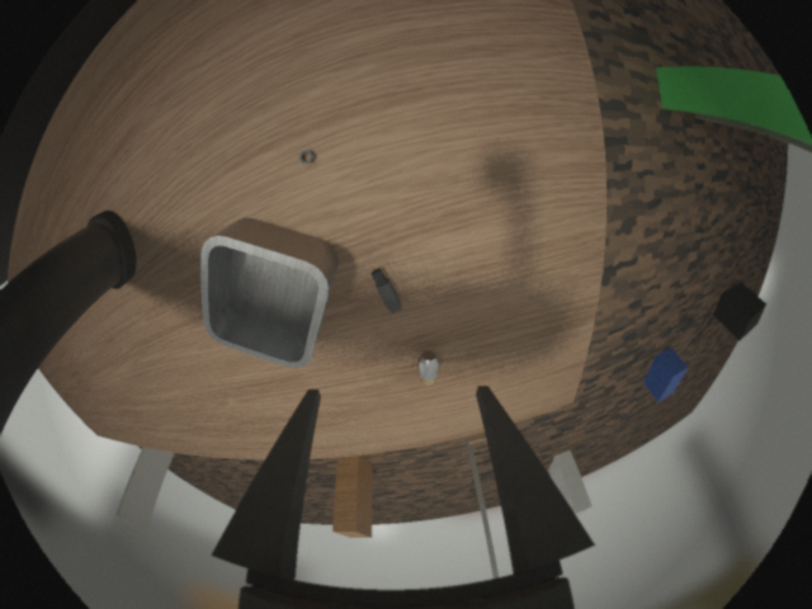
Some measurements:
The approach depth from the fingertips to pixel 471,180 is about 12.1 cm.
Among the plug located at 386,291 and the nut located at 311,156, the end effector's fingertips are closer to the plug.
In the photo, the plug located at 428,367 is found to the right of the gripper.
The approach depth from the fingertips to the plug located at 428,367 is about 10.1 cm.
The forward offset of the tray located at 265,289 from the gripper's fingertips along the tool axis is 11.5 cm.
